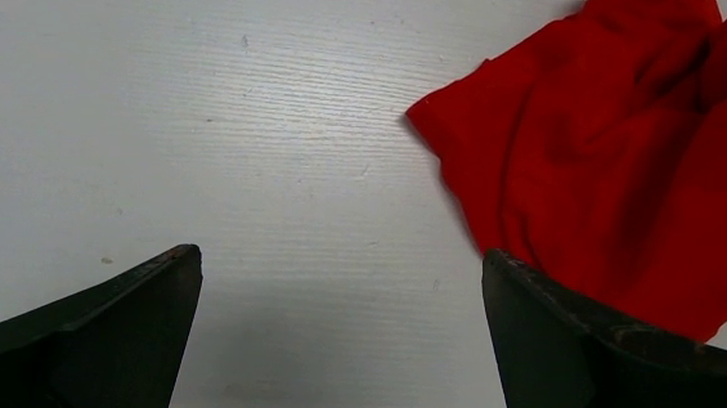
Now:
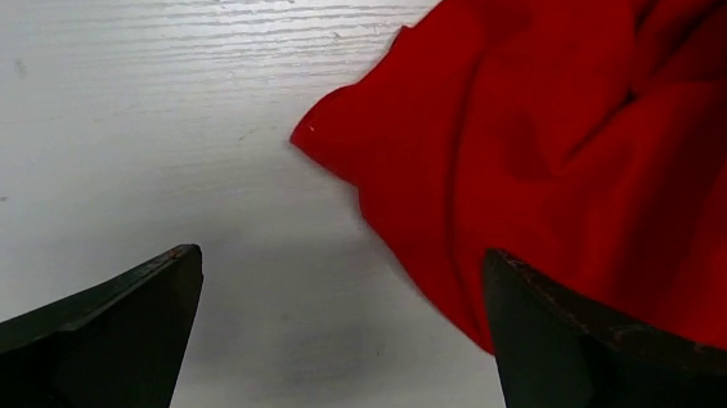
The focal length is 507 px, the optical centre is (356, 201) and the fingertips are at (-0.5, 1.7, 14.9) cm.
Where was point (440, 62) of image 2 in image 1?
[508, 81]
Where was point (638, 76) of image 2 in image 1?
[634, 107]
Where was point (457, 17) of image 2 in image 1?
[521, 57]
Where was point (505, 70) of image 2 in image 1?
[550, 88]
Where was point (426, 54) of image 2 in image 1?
[499, 76]
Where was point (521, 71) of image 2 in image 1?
[560, 89]
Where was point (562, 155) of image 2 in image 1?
[584, 139]
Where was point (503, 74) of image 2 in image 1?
[549, 90]
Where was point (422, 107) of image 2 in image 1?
[494, 106]
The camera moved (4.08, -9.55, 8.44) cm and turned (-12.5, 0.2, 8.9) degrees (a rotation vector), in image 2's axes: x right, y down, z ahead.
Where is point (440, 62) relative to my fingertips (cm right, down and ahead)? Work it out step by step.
Match in image 1: (508, 81)
Lens distortion: small
Corrected for the turn = (508, 81) rotated by (12.5, -0.2, -8.9) degrees = (488, -68)
Parallax in y = -68 - 62 = -130 px
Pixels from centre = -68 - 201 = -269 px
Depth = (focal length × move down - pixels from centre × move ahead) / parallax = (507 × (-9.55) - (-269) × 8.44) / (-130) = (-4841.85 - (-2270.36)) / (-130) = -2571.49 / (-130) = 19.8 cm
Right of the camera = (x - centre x) × depth / focal length = (440 - 356) × 19.8 / 507 = 3.3 cm
Down from the camera = (y - centre y) × depth / focal length = (62 - 201) × 19.8 / 507 = -5.4 cm
From the fingertips = (right, down, depth) - fingertips = (3.3, -5.4, 19.8) - (-0.5, 1.7, 14.9) = (3.8, -7.1, 4.9) cm
Between the fingers? no
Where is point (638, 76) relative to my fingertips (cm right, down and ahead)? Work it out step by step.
Match in image 1: (634, 107)
Lens distortion: small
Corrected for the turn = (634, 107) rotated by (12.5, -0.2, -8.9) degrees = (625, -60)
Parallax in y = -60 - 76 = -136 px
Pixels from centre = -60 - 201 = -261 px
Depth = (focal length × move down - pixels from centre × move ahead) / parallax = (507 × (-9.55) - (-261) × 8.44) / (-136) = (-4841.85 - (-2202.84)) / (-136) = -2639.01 / (-136) = 19.4 cm
Right of the camera = (x - centre x) × depth / focal length = (638 - 356) × 19.4 / 507 = 10.8 cm
Down from the camera = (y - centre y) × depth / focal length = (76 - 201) × 19.4 / 507 = -4.8 cm
From the fingertips = (right, down, depth) - fingertips = (10.8, -4.8, 19.4) - (-0.5, 1.7, 14.9) = (11.3, -6.5, 4.5) cm
Between the fingers? no
